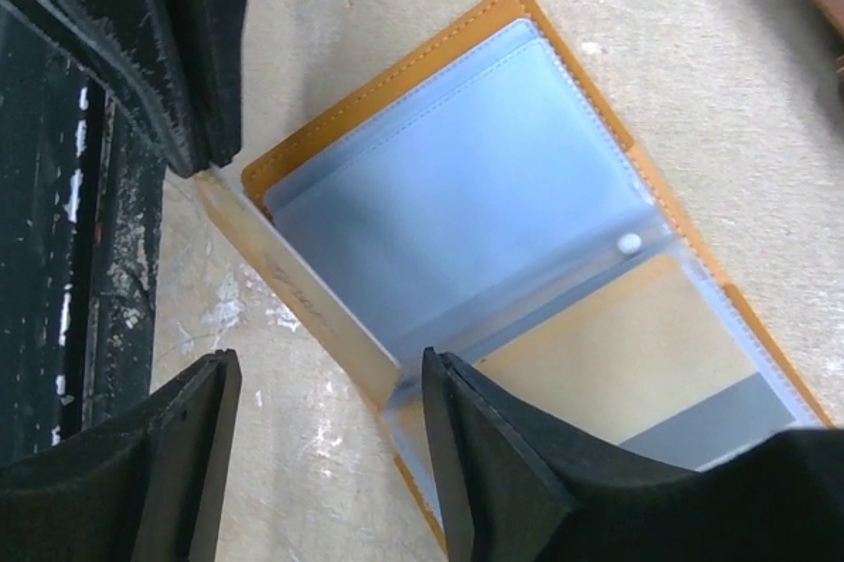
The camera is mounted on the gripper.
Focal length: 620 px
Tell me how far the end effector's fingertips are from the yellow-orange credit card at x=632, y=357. About 7.8 cm
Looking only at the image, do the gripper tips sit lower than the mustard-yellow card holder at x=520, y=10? Yes
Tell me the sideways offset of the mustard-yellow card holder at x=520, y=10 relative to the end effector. Right: 5.5 cm
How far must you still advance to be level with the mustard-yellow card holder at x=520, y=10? About 8.5 cm
